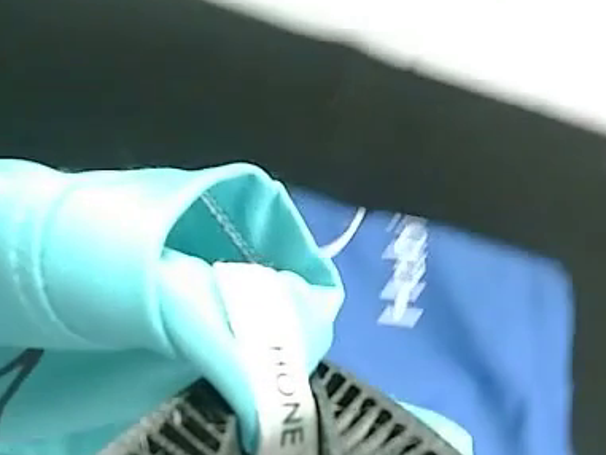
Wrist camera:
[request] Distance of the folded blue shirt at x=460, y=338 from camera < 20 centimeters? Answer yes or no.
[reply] no
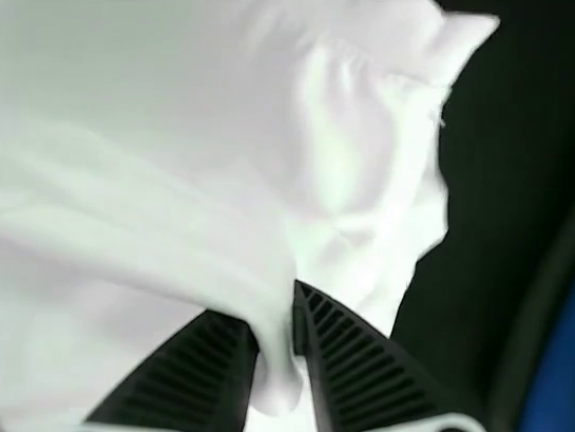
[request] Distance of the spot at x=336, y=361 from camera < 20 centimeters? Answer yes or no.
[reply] yes
